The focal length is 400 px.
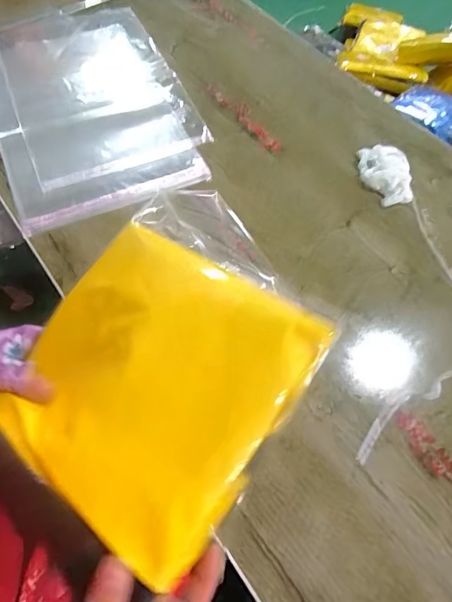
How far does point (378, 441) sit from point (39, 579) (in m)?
0.352

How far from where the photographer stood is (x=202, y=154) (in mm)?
567

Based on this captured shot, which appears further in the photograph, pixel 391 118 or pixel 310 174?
pixel 391 118

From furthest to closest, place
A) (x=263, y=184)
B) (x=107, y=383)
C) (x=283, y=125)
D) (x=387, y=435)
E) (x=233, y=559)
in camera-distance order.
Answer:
1. (x=283, y=125)
2. (x=263, y=184)
3. (x=387, y=435)
4. (x=233, y=559)
5. (x=107, y=383)

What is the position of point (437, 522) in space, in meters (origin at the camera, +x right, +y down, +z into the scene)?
(0.190, 0.198, 0.419)

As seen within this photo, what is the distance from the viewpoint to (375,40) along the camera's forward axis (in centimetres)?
137.7

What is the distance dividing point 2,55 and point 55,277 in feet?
1.506

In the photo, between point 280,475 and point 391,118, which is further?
point 391,118

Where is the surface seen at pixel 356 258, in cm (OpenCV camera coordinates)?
(16.3, -5.9, 53.0)

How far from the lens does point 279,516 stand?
1.317 ft

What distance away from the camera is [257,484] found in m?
0.405

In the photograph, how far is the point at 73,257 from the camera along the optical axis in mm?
476

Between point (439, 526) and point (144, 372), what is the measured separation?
319 millimetres

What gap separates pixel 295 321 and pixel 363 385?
20.9 centimetres

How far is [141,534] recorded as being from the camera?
0.262 metres

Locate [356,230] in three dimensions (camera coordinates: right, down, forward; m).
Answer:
(0.169, -0.099, 0.544)

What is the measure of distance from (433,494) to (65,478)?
1.129 feet

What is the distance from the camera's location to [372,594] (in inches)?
15.32

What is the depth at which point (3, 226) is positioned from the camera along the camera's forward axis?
95.6 centimetres

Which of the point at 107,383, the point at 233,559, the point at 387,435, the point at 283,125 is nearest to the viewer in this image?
the point at 107,383

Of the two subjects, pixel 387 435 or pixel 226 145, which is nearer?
pixel 387 435

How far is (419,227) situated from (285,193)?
185 millimetres

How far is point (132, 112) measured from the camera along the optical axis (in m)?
0.587
